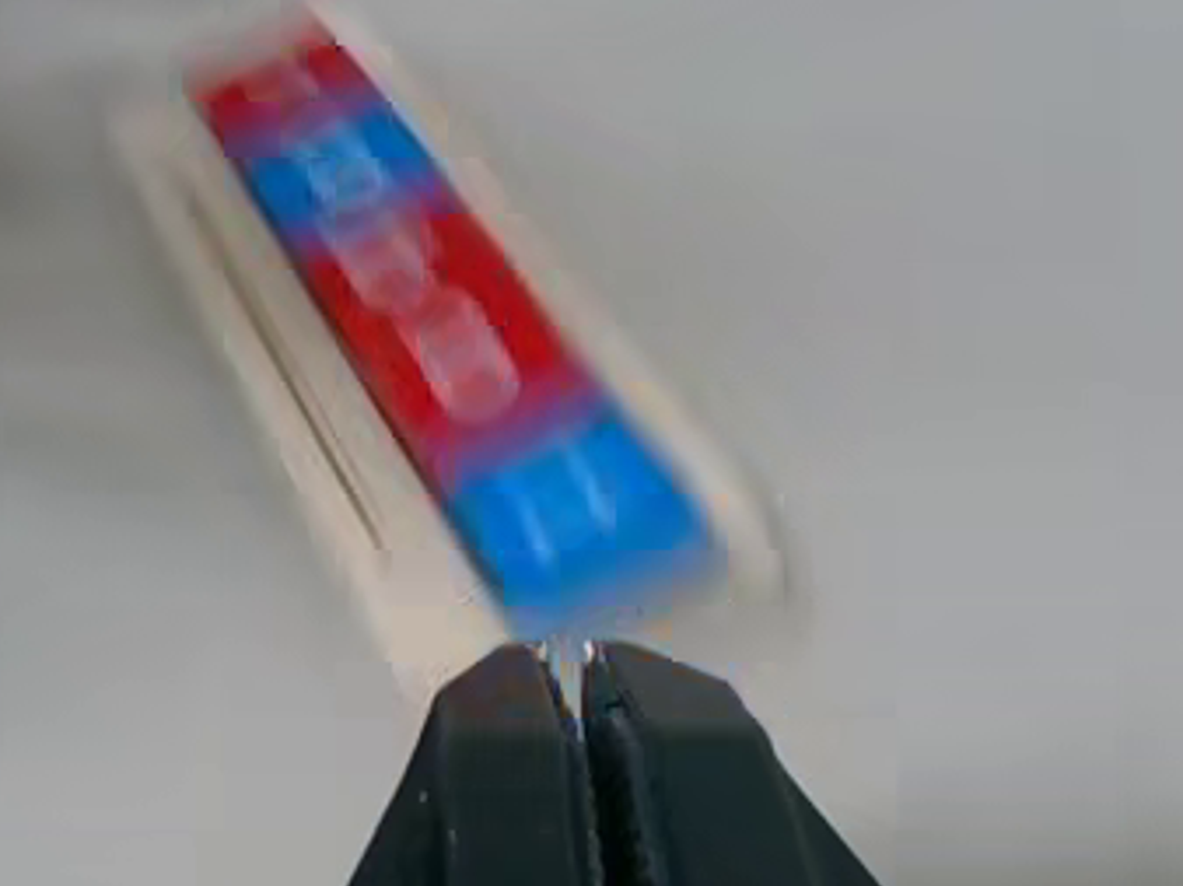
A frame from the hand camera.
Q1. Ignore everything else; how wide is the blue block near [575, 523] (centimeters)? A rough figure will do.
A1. My estimate is 3 centimetres.

